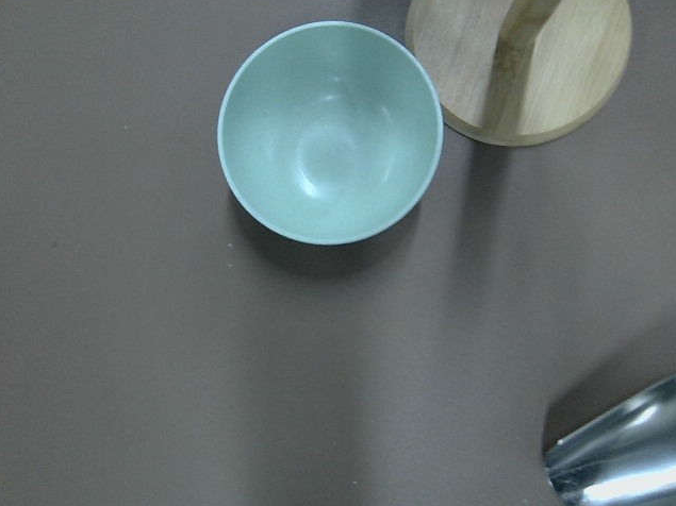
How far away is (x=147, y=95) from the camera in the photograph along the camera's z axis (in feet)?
1.184

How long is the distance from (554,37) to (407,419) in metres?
0.278

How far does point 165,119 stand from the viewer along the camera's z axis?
35.9cm

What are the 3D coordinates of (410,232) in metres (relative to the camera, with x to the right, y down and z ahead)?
(0.050, -0.014, 0.343)

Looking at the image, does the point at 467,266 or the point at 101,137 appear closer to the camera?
the point at 467,266

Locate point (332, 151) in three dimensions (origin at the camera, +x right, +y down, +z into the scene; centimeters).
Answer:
(-0.4, -7.1, 34.1)

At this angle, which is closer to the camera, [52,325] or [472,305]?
[472,305]

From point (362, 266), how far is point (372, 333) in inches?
1.85

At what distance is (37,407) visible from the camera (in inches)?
14.18

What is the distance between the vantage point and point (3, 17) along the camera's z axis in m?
0.372

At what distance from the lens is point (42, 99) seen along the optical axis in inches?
14.46

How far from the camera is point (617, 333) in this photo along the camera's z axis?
329 millimetres

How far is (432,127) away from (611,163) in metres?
0.136

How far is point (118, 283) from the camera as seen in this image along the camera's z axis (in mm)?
358

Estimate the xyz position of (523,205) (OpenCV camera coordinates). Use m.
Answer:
(0.127, -0.032, 0.337)

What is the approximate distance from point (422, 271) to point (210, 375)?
16.7 cm

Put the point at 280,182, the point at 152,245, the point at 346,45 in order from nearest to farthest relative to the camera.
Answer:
the point at 346,45
the point at 280,182
the point at 152,245

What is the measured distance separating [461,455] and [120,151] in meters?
0.324

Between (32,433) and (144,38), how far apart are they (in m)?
0.302

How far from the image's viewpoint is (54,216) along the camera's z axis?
36.4 centimetres

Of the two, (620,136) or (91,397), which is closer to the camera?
(620,136)

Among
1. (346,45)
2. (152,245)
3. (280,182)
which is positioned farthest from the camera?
(152,245)

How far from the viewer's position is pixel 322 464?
34.3 centimetres
